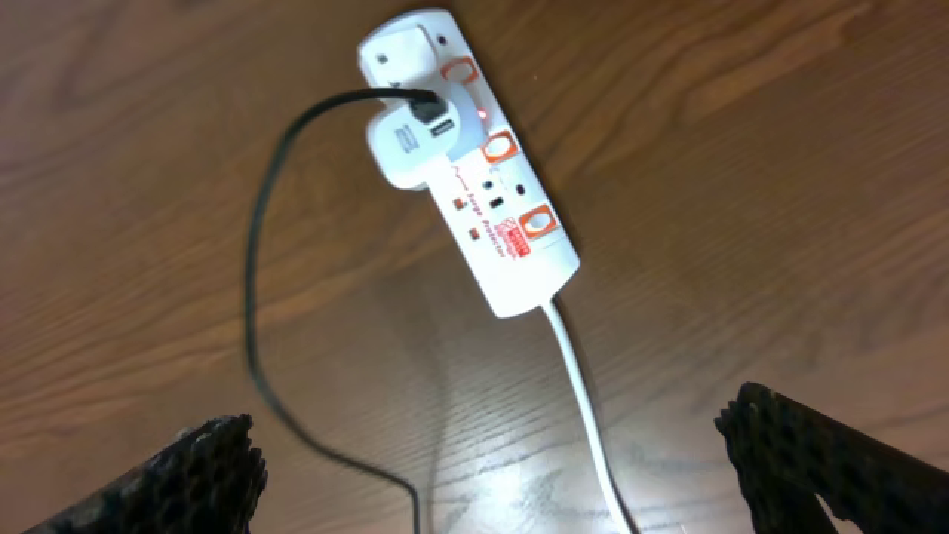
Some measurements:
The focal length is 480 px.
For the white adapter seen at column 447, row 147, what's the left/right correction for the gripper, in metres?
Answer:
0.015 metres left.
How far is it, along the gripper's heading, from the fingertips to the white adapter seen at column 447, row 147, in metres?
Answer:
0.207 metres.
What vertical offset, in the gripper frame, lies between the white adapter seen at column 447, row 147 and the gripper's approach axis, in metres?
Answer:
0.018 metres up.
